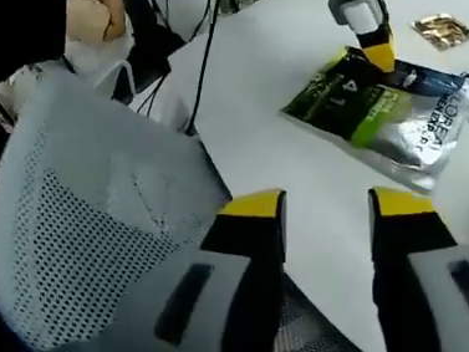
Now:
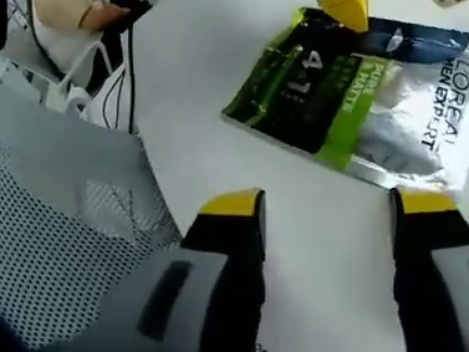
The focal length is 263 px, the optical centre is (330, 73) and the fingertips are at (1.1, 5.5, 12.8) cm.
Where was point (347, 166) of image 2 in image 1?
[366, 156]
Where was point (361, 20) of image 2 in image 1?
[390, 63]
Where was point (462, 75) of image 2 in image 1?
[453, 107]
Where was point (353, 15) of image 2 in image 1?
[386, 60]
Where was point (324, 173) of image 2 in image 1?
[350, 159]
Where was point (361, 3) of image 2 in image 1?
[392, 51]
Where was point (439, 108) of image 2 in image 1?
[431, 126]
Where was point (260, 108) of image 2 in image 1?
[308, 112]
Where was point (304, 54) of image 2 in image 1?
[344, 80]
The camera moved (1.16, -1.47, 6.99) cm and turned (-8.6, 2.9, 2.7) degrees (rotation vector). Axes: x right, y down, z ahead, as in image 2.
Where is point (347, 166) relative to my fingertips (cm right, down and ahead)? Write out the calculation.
Same point in image 1: (366, 156)
Lens distortion: small
Without the rotation = (366, 156) rotated by (8.6, -2.9, -2.7) degrees = (354, 113)
Shift in y = 113 − 166 = -53 px
Pixels from centre = 113 − 73 = 40 px
Depth = (focal length × move down − pixels from centre × move ahead) ÷ shift = (263 × (-1.47) − 40 × 6.99) ÷ (-53) = (-386.61 − 279.6) ÷ (-53) = -666.21 ÷ (-53) = 12.6 cm
Right of the camera ≈ 0.9 cm
Down from the camera ≈ 4.6 cm
From the fingertips = (right, down, depth) − fingertips = (0.9, 4.6, 12.6) − (1.1, 5.5, 12.8) = (-0.2, -0.9, -0.2) cm
If I closed now, would that point be between the fingertips? yes
